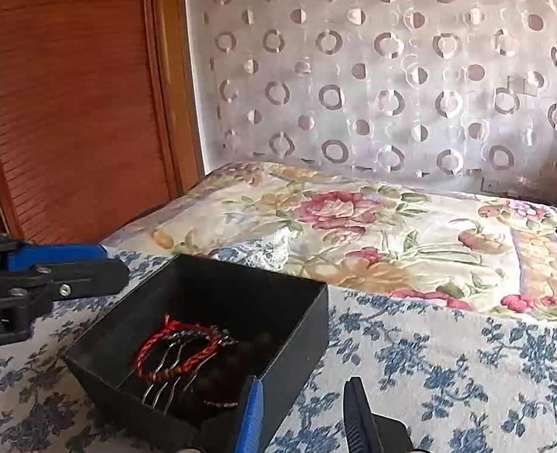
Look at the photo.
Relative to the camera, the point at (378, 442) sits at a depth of 0.08 meters.
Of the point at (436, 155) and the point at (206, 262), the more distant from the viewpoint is the point at (436, 155).
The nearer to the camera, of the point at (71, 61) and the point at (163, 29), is the point at (71, 61).
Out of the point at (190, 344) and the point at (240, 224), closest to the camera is the point at (190, 344).
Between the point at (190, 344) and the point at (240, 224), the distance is 0.88 meters.
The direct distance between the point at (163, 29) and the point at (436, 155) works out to 1.49 meters.
